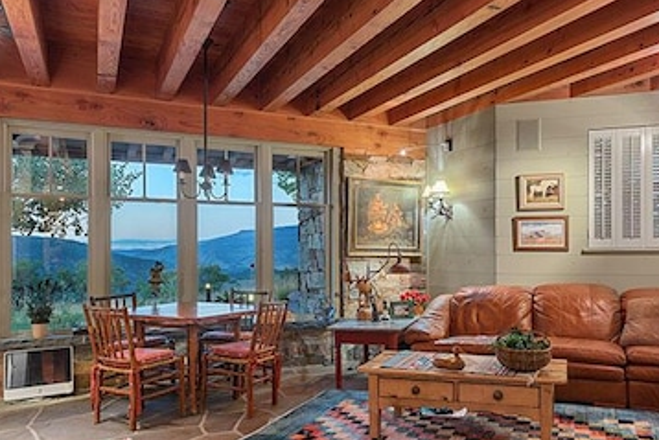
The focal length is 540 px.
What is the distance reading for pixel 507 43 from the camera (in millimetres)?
3807

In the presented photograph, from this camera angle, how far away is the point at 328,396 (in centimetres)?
449

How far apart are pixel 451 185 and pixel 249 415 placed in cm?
331

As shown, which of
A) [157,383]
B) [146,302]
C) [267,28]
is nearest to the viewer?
[267,28]

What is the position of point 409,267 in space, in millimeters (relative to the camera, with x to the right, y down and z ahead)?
(937, 560, 6139)

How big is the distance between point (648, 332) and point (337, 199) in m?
3.32

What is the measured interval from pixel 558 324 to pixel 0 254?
4.85 metres

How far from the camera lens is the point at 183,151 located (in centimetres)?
556

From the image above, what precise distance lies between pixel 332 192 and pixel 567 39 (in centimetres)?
288

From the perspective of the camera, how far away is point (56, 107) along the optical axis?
512 cm

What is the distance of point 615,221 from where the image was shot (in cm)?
495

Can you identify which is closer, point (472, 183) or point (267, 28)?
point (267, 28)

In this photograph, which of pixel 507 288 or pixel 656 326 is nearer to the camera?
pixel 656 326

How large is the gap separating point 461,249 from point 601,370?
2105mm

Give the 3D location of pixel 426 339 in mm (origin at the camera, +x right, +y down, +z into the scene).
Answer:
(865, 1062, 4655)

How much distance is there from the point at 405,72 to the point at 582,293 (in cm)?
260

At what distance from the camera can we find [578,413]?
3820 mm

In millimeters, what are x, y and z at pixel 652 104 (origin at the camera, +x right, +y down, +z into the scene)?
(3027, -1079, 4905)

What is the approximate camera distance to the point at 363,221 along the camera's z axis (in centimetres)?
601

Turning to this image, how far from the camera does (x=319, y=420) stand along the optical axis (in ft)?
12.6

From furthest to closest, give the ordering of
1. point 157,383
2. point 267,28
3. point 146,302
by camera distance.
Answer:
point 146,302, point 157,383, point 267,28

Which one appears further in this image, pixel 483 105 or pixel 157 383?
pixel 483 105

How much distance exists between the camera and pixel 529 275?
17.3 feet
